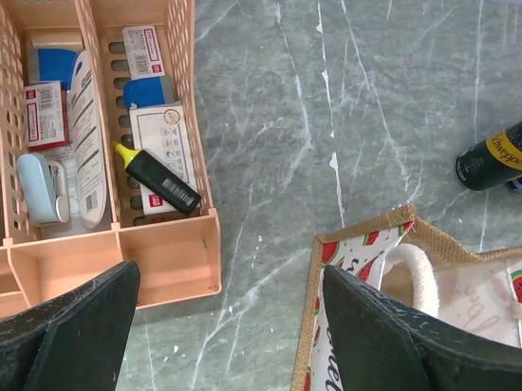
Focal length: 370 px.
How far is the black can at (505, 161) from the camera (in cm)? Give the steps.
Real size: about 5.3 cm
Endpoints: (492, 136), (514, 178)
Apparent size = sqrt((514 - 492)^2 + (178 - 136)^2) = 47 px
Depth = focal length * real size / apparent size = 370 * 5.3 / 47 = 41.7 cm
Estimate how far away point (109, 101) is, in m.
0.41
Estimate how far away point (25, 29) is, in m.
0.40
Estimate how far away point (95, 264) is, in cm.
34.9
